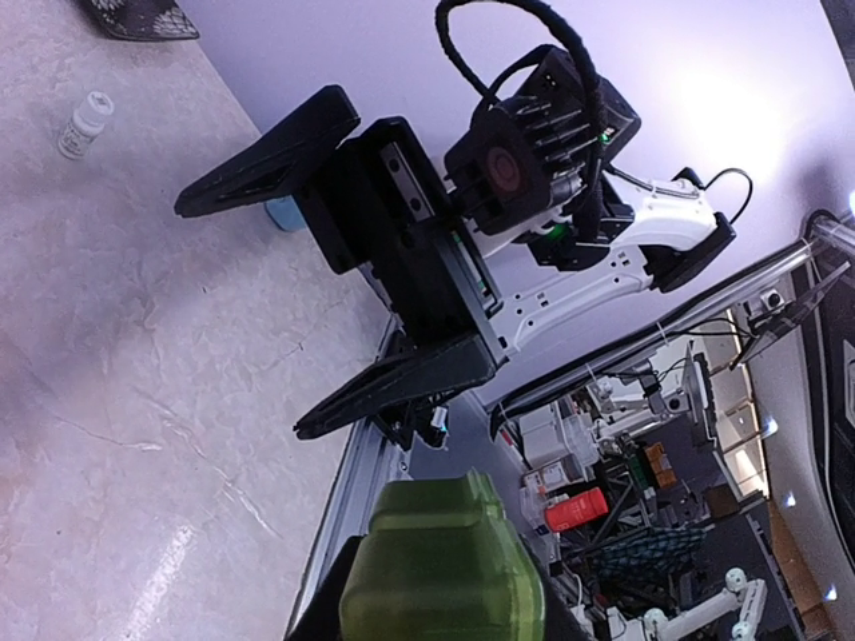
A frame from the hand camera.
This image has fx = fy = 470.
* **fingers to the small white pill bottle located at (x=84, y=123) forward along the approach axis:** 0.240 meters.
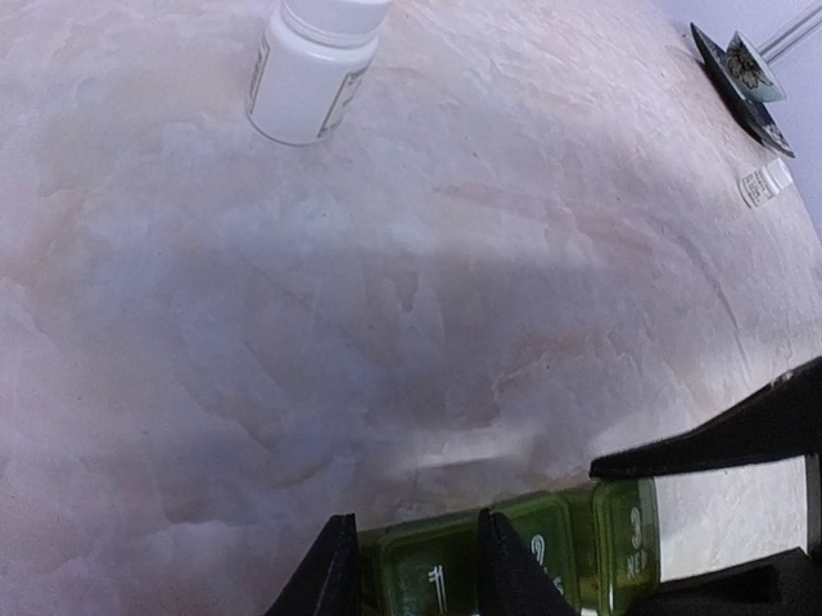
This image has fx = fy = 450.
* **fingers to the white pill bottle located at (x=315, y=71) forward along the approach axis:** 0.066 meters.
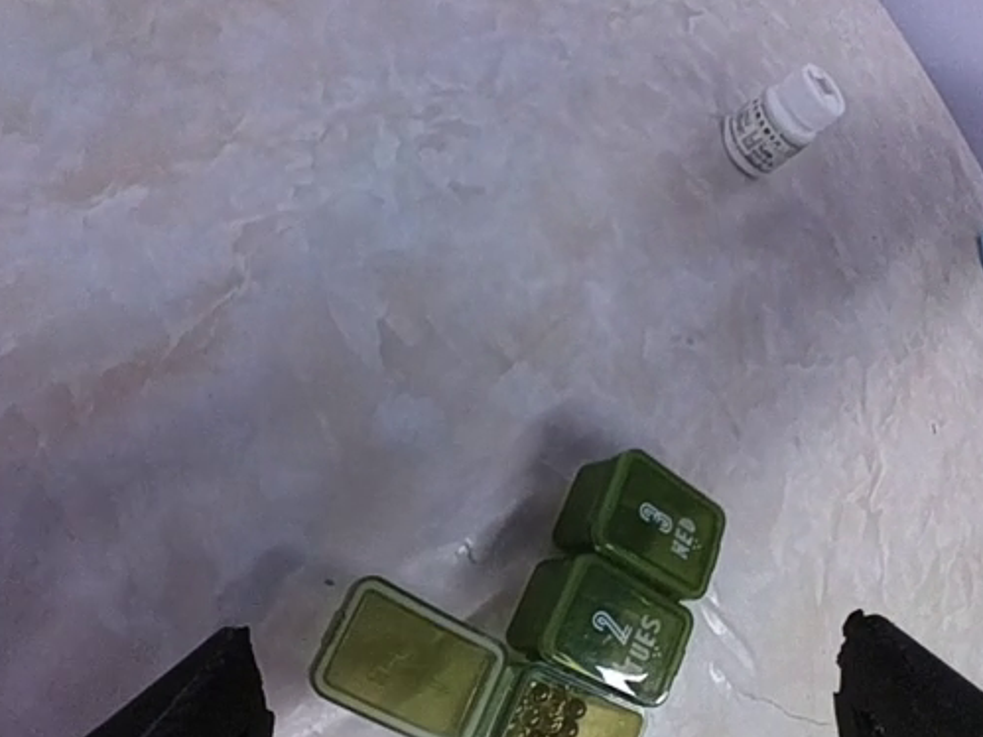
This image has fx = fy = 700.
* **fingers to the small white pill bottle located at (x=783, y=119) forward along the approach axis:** 0.209 meters.
